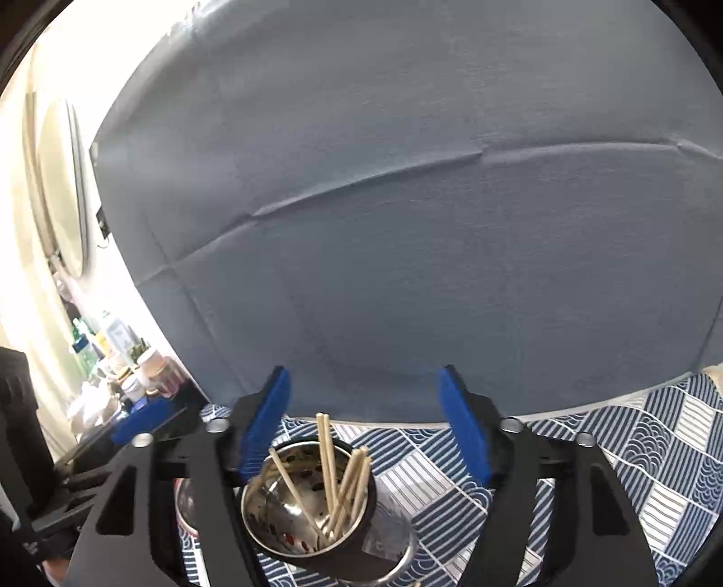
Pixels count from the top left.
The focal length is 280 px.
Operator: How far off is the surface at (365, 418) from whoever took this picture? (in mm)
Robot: 375 millimetres
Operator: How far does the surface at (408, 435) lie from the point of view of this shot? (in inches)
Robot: 13.6 inches
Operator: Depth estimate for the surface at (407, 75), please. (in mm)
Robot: 152 millimetres
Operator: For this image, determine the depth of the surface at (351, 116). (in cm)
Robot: 18.0 centimetres
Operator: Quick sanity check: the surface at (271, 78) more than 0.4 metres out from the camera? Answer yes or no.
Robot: no
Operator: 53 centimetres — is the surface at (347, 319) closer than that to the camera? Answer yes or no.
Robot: yes
